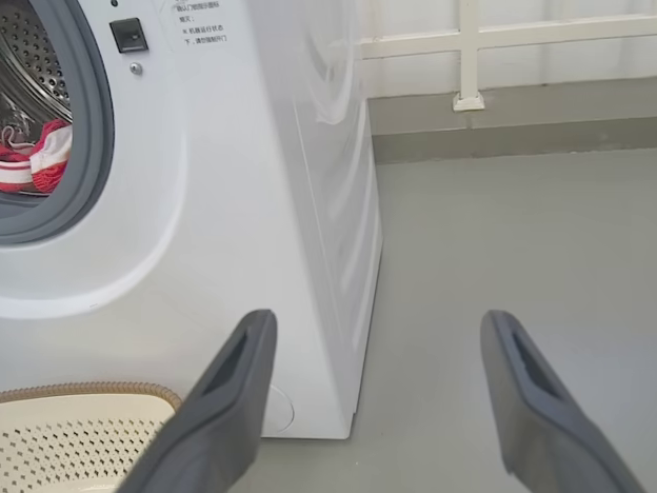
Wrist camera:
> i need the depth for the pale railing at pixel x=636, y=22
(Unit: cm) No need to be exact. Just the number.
99
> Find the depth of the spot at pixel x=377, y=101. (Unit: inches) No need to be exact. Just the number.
47
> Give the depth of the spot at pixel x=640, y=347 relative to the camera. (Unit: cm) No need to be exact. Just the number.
61
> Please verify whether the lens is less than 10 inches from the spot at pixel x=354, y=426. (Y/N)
N
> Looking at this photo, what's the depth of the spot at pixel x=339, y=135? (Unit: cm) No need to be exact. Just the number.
55
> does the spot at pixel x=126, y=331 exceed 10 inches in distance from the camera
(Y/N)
Y
